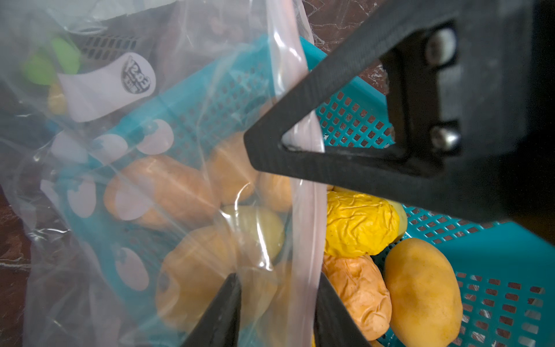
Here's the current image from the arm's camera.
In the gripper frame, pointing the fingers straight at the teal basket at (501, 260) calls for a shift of 217 millimetres right and 67 millimetres down.
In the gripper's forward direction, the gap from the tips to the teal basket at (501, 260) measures 68 millimetres.
